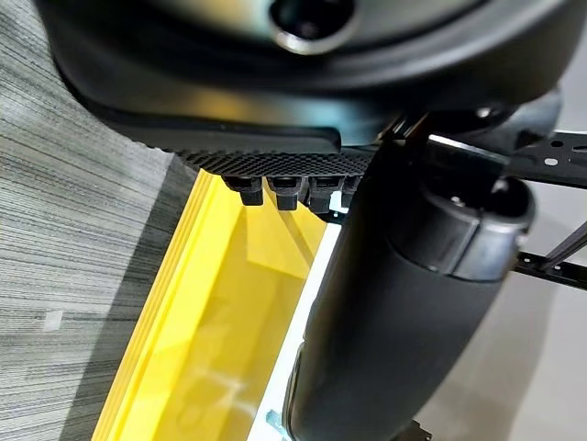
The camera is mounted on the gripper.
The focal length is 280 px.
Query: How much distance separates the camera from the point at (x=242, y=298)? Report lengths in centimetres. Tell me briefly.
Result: Approximately 65.7 cm.
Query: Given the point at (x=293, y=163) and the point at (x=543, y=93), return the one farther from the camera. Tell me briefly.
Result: The farther one is the point at (x=293, y=163).
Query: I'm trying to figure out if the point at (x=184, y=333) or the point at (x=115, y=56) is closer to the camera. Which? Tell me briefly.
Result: the point at (x=115, y=56)
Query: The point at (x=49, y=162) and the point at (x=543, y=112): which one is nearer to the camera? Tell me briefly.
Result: The point at (x=543, y=112) sits closer.
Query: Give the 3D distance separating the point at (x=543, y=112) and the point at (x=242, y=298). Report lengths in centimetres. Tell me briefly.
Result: Estimated: 66.2 cm.
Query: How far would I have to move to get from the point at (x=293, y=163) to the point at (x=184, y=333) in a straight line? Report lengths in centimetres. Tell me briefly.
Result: The distance is about 56.1 cm.
